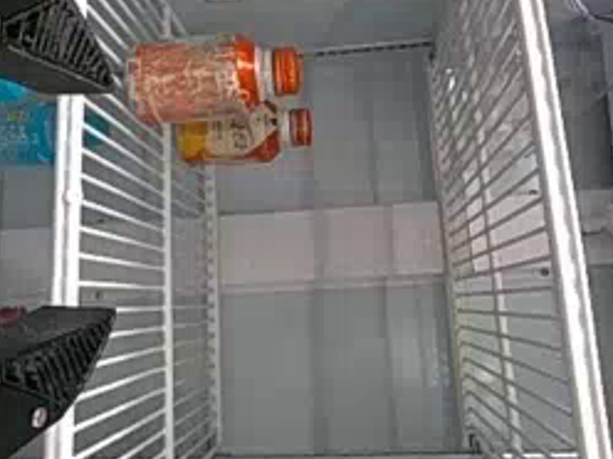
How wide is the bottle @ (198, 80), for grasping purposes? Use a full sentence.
The width of the bottle @ (198, 80) is 2.3 inches.
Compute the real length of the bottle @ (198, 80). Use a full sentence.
Measured along its longest side, the bottle @ (198, 80) is about 5.1 inches.
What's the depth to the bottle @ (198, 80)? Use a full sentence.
From the viewpoint of this photo, the bottle @ (198, 80) is 15.7 inches away.
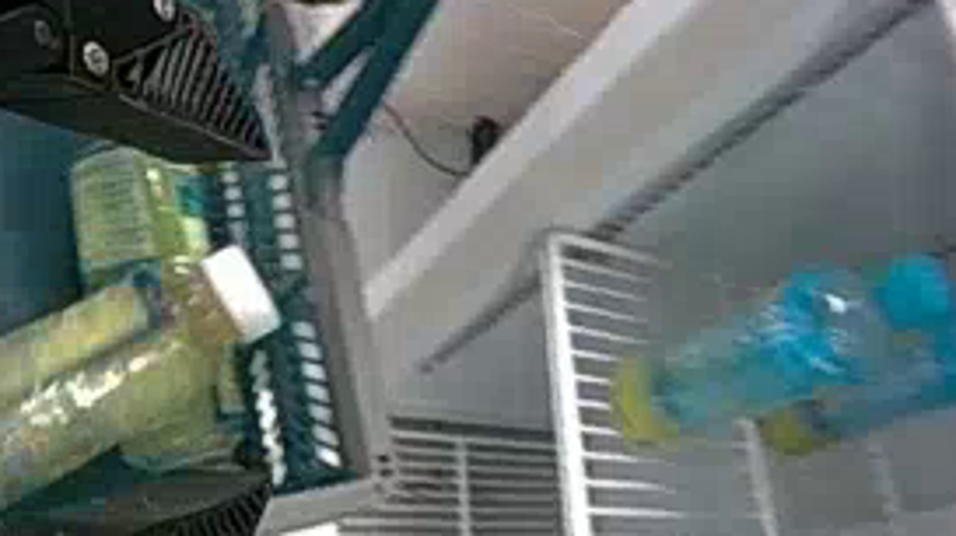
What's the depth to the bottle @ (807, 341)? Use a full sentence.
From the viewpoint of this photo, the bottle @ (807, 341) is 14.8 inches away.
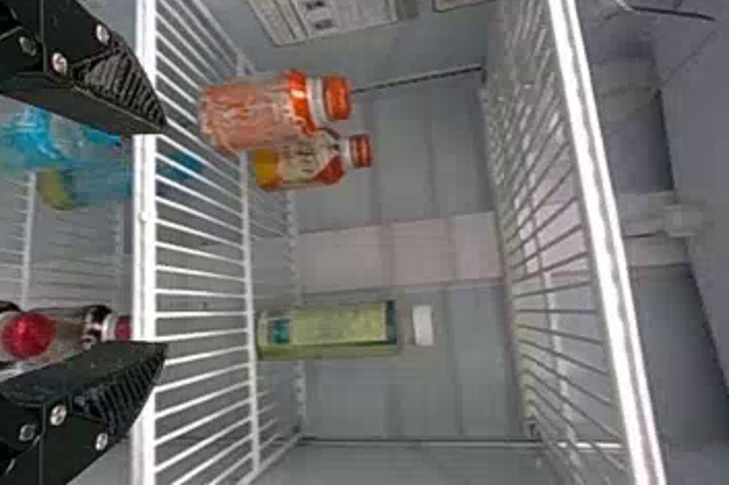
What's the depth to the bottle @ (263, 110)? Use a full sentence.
From the viewpoint of this photo, the bottle @ (263, 110) is 14.8 inches away.
